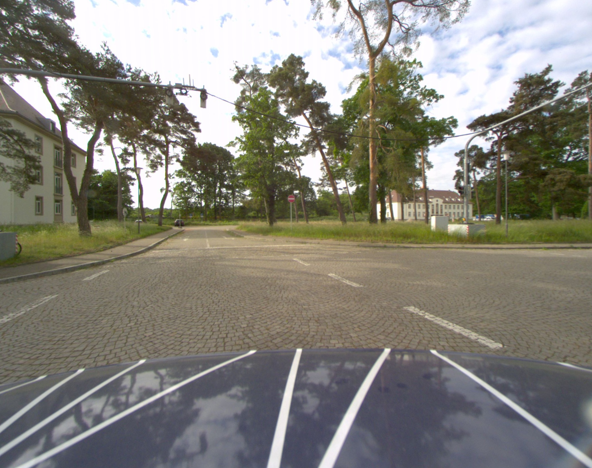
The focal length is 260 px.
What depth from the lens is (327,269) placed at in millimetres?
8814

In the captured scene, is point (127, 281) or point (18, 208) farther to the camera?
point (18, 208)

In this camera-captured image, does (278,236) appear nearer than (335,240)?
No

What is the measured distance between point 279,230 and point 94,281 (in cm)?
1632

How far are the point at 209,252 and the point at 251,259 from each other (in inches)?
136

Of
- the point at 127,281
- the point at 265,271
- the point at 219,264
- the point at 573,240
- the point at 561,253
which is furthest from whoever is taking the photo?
the point at 573,240

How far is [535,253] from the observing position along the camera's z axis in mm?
12354

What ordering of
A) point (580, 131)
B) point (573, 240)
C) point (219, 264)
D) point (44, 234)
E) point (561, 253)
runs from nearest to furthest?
point (219, 264), point (561, 253), point (573, 240), point (44, 234), point (580, 131)

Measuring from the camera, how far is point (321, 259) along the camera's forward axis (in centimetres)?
1082

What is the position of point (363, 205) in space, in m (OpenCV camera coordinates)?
(7.58, -3.24, 28.80)

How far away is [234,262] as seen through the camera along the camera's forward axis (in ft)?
32.8

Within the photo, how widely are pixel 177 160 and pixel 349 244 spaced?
31.2 metres

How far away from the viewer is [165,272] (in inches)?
326

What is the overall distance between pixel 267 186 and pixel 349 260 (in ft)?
51.6

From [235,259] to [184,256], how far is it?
2.61 metres

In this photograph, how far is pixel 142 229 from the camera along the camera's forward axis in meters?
23.0

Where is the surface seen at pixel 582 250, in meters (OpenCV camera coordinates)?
(14.97, 0.86, 13.46)

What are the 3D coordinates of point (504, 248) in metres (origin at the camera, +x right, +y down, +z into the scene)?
(11.03, 0.77, 13.69)

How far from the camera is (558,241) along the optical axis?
15.1 meters

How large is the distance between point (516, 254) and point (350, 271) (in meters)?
9.13

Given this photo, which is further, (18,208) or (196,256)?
(18,208)

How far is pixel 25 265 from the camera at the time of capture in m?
9.07

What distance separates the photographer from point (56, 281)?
779cm
